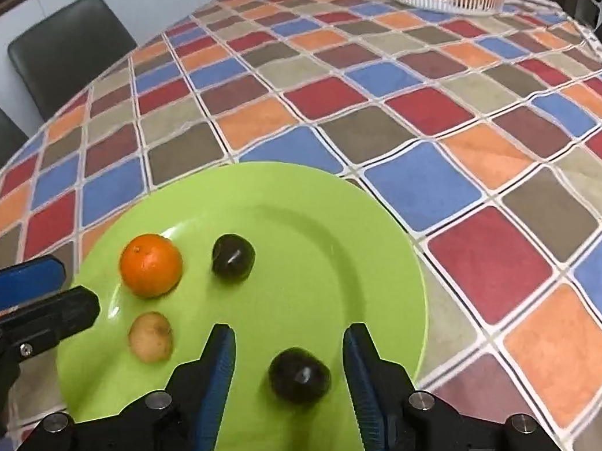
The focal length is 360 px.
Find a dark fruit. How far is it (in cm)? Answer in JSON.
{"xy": [298, 375], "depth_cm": 15.2}
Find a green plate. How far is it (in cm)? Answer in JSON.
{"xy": [336, 263], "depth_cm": 20.7}
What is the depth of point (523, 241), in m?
0.203
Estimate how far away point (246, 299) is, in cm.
20.5
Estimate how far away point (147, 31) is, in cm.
112.6
